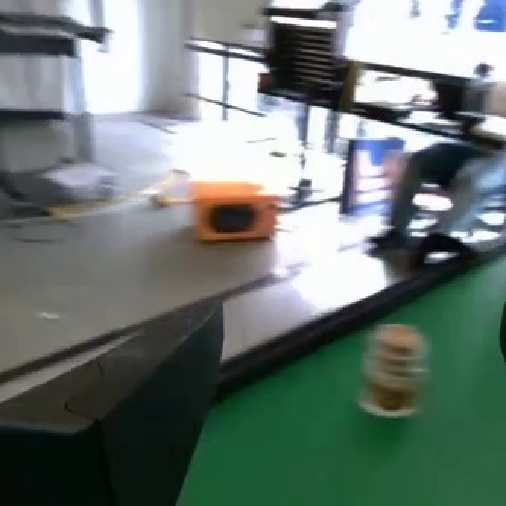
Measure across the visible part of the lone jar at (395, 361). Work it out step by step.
True size ≈ 6.6 cm
Endpoints: (388, 416), (400, 324)
Size in pixels = √((400 − 388)² + (416 − 324)²) = 93 px
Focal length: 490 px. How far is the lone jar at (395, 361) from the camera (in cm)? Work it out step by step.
Distance from the camera = focal length × true size ÷ size in pixels = 490 × 6.6 ÷ 93 = 34.8 cm
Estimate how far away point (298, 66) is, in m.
2.347
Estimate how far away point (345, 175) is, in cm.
306.4
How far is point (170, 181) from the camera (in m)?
3.202
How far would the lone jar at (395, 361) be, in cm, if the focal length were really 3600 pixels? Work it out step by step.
Distance from the camera = focal length × true size ÷ size in pixels = 3600 × 6.6 ÷ 93 = 255.5 cm
